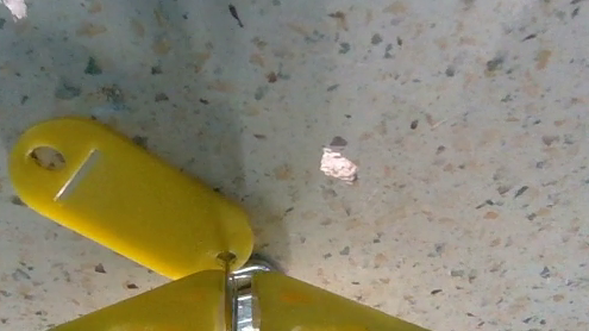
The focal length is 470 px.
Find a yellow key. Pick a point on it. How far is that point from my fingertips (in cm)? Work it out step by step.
Where the fingertips would meet: pixel (238, 293), depth ≈ 9.3 cm
Yellow key: pixel (130, 203), depth ≈ 8.4 cm
Ahead = object depth − fingertip depth = 8.4 − 9.3 = -0.9 cm
Right of the fingertips ≈ -2.0 cm
Down from the fingertips ≈ -2.0 cm
Total distance = √(ahead² + right² + down²) = √((-0.9)² + (-2.0)² + (-2.0)²) = 3.0 cm
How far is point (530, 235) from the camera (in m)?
0.101
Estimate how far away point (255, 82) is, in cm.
7.6
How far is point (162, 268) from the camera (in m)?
0.092
